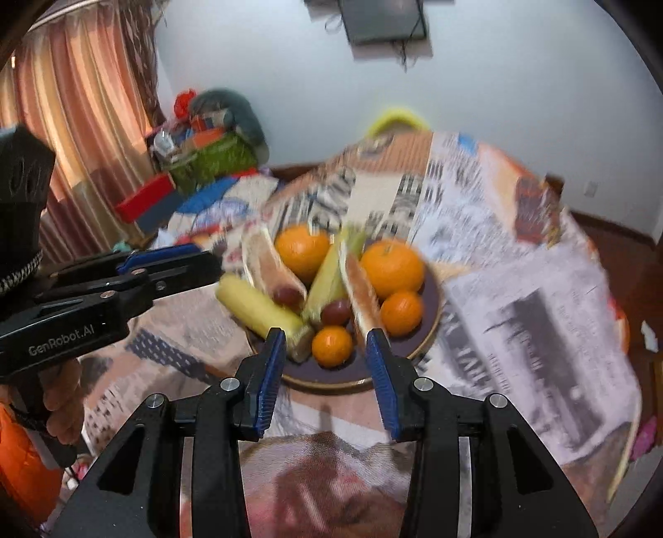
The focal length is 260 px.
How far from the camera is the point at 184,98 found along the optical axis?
4.532ft

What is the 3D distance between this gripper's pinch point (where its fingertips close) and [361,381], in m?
0.066

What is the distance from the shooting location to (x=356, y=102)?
46.04 inches

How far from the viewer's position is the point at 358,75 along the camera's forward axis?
105.1 cm

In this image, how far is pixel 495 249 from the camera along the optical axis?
10.64 inches

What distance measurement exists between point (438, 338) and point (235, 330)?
200 millimetres

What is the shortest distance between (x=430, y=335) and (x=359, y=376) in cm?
6.5

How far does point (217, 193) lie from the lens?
97.6 cm

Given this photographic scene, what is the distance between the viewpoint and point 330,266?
0.235 metres

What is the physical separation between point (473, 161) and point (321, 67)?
1.152m

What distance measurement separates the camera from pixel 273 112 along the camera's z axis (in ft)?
4.506

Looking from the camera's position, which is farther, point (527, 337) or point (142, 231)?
point (142, 231)

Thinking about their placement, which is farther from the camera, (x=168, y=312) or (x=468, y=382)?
(x=168, y=312)

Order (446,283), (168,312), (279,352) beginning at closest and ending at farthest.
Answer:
1. (279,352)
2. (446,283)
3. (168,312)

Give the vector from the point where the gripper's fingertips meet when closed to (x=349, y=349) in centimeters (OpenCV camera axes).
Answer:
(1.9, 2.3, 6.6)

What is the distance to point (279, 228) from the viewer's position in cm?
39.0

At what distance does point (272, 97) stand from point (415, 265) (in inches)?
62.66

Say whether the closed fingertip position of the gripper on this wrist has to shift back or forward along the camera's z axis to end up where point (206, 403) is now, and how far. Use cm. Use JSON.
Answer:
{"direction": "back", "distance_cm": 6.5}

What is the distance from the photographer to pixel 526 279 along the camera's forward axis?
22.1cm

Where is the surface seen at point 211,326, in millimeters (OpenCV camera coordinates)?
(-125, 58, 264)

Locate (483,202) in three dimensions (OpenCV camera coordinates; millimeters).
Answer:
(270, -121, 360)

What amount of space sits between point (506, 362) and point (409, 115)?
1.358m

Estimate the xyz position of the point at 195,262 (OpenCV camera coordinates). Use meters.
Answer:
(-0.069, -0.007, 0.125)

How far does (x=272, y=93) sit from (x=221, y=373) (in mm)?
1628

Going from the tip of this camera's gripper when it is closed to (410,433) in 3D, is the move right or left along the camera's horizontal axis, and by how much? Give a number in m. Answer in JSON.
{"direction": "right", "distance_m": 0.024}

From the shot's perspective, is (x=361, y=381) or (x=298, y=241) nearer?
(x=361, y=381)

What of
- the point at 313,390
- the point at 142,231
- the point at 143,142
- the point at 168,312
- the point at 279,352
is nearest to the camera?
the point at 279,352
